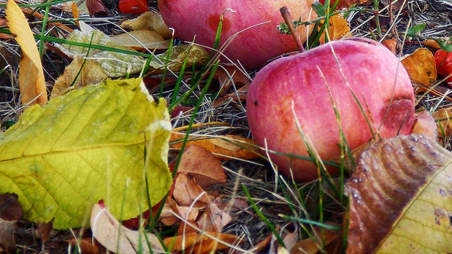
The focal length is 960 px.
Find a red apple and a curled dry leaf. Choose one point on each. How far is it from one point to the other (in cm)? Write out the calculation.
Red apple: at (328, 102), depth ≈ 33.0 cm
Curled dry leaf: at (423, 212), depth ≈ 30.8 cm
Gap in the image plane ≈ 4.5 cm
Depth gap = 33.0 - 30.8 = 2.2 cm
Straight-line distance = sqrt(gap in the image plane^2 + depth gap^2) = sqrt(4.5^2 + 2.2^2) = 5.0 cm
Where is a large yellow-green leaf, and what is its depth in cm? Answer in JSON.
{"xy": [77, 155], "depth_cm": 32.9}
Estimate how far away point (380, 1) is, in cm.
42.5
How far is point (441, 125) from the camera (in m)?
0.36
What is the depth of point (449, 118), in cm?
36.3
